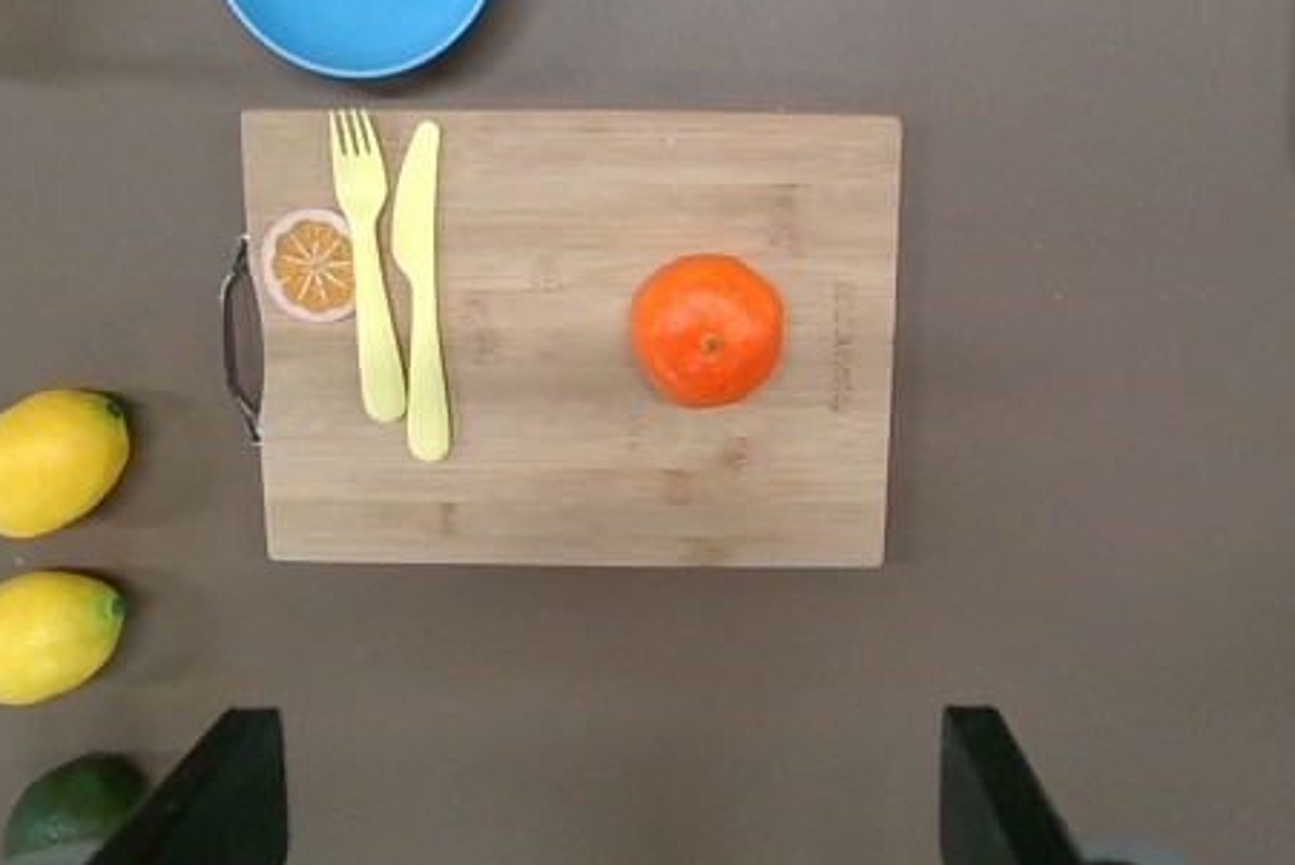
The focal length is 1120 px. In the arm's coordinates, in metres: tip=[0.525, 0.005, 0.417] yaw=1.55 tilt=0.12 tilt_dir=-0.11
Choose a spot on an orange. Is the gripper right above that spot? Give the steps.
Orange: at (707, 320)
Where the gripper would land: (673, 280)
Offset right in the image ≈ 0.015 m
Offset up in the image ≈ -0.016 m
Image right, in the arm's axes = (cos(yaw), sin(yaw)) = (cos(1.55), sin(1.55)) = (0.021, 1.000)
Image up, in the arm's axes = (-sin(yaw), cos(yaw)) = (-1.000, 0.021)
Move = offset right * image right + offset up * image up = 0.015 * (0.021, 1.000) + (-0.016) * (-1.000, 0.021) = (0.016, 0.015) m
Target = tip + move = (0.525, 0.005) + (0.016, 0.015) = (0.541, 0.020) m
Length of the move = sqrt(0.016^2 + 0.015^2) = 0.022 m
Lined up (within 0.02 m)? 0.022 >= 0.02, so no
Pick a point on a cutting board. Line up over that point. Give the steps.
Cutting board: at (572, 469)
Where the gripper would land: (673, 280)
Offset right in the image ≈ -0.056 m
Offset up in the image ≈ -0.106 m
Image right, in the arm's axes = (cos(yaw), sin(yaw)) = (cos(1.55), sin(1.55)) = (0.021, 1.000)
Image up, in the arm's axes = (-sin(yaw), cos(yaw)) = (-1.000, 0.021)
Move = offset right * image right + offset up * image up = -0.056 * (0.021, 1.000) + (-0.106) * (-1.000, 0.021) = (0.105, -0.058) m
Target = tip + move = (0.525, 0.005) + (0.105, -0.058) = (0.630, -0.053) m
Length of the move = sqrt(0.105^2 + (-0.058)^2) = 0.120 m
Lined up to begin with (within 0.02 m)? 0.120 >= 0.02, so no
